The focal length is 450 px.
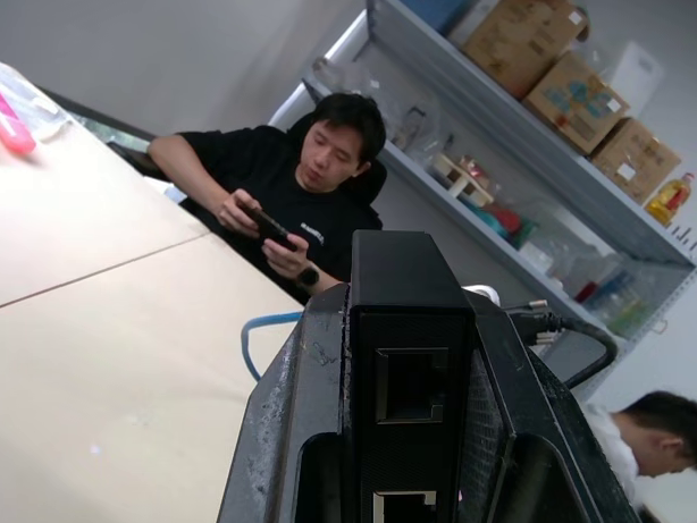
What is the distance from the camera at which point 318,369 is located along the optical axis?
6.7 cm

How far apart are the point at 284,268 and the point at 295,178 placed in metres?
0.345

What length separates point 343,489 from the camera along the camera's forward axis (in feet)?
0.201

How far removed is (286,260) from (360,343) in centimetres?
79.8

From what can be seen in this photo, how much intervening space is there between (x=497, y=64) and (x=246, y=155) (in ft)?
2.916

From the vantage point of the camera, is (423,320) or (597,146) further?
(597,146)

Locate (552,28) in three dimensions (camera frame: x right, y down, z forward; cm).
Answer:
(65.5, -75.0, 142.3)

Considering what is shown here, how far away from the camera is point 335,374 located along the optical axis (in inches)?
2.60

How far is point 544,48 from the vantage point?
1.430 metres

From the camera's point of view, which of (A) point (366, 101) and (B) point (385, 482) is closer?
(B) point (385, 482)

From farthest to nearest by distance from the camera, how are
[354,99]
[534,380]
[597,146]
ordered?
1. [597,146]
2. [354,99]
3. [534,380]

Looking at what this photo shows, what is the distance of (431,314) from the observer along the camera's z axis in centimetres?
7.3

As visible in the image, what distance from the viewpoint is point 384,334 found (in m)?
0.072

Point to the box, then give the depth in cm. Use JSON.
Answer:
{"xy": [633, 159], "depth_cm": 145.8}

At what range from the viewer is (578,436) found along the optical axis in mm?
61

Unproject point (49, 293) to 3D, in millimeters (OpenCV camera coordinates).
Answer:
(-207, 22, 309)

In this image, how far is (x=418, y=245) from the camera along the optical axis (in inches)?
3.92
